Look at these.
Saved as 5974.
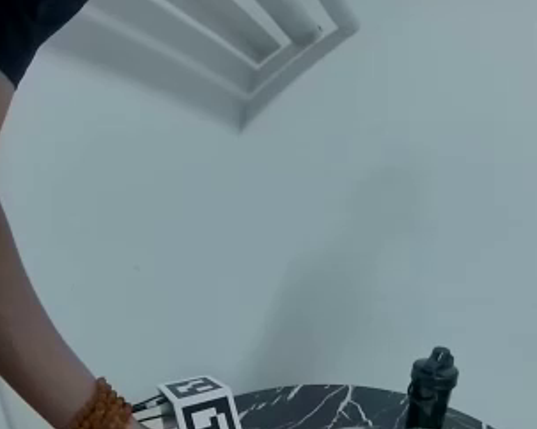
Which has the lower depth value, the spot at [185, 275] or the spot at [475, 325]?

The spot at [475, 325].

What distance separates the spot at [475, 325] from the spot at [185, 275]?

113.5 cm.

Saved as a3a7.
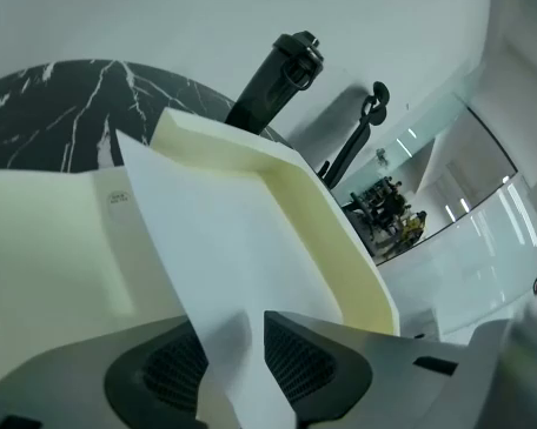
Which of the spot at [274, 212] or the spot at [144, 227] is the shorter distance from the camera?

The spot at [144, 227].

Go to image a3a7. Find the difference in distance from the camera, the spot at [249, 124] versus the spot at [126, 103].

14.4 cm.

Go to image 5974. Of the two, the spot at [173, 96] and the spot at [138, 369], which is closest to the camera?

The spot at [138, 369].

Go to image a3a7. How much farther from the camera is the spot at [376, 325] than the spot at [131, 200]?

9.3 cm.

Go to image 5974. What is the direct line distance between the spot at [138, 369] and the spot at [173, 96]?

104.8 cm.

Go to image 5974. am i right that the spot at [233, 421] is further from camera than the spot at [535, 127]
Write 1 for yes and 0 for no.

0

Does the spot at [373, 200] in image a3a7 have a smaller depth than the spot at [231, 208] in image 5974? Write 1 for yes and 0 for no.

0

